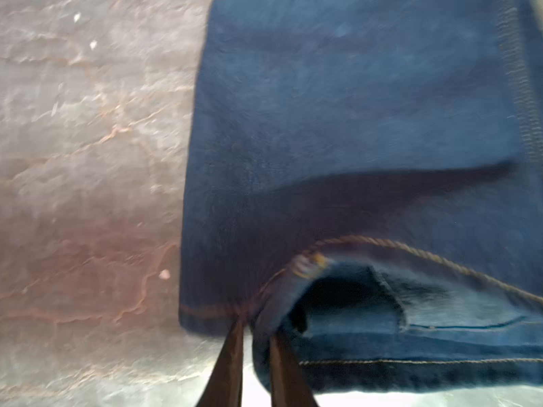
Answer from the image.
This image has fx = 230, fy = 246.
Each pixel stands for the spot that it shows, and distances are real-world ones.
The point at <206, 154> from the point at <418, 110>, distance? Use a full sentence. A string stretched from the point at <206, 154> to the point at <418, 110> would measure 0.146 m.
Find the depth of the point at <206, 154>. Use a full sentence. The distance from the camera to the point at <206, 154> comes out to 0.165 m.
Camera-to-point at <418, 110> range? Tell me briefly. The point at <418, 110> is at a depth of 0.156 m.
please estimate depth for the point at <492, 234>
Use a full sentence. The estimated depth of the point at <492, 234> from the camera is 0.139 m.
